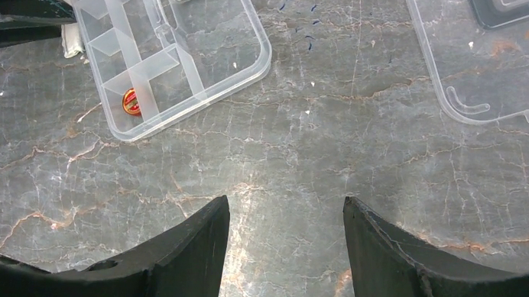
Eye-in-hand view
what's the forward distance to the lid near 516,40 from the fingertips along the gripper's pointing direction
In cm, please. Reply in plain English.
14.2 cm along the approach axis.

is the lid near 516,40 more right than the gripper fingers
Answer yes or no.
yes

